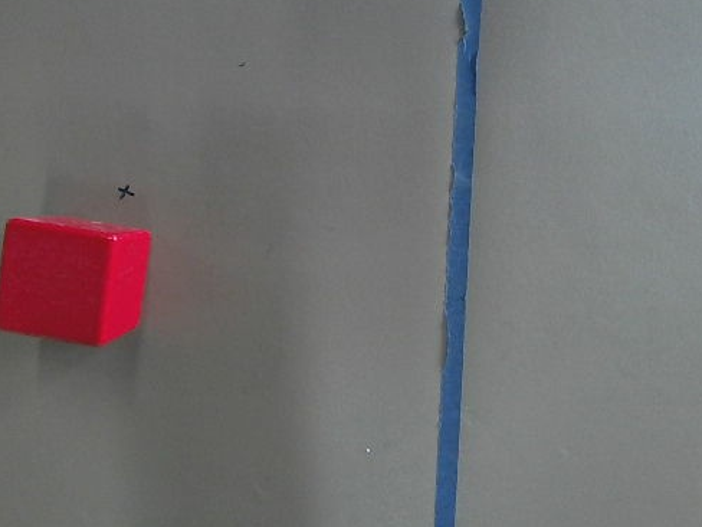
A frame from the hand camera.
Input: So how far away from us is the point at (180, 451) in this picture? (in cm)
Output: Approx. 33.6 cm.
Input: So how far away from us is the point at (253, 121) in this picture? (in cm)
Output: Approx. 32.3 cm.
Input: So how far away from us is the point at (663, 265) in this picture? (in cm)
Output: Approx. 32.7 cm.
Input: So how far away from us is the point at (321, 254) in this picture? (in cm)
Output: Approx. 32.8 cm.
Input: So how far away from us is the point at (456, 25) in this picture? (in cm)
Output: Approx. 31.8 cm.
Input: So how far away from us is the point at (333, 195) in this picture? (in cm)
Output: Approx. 32.5 cm.
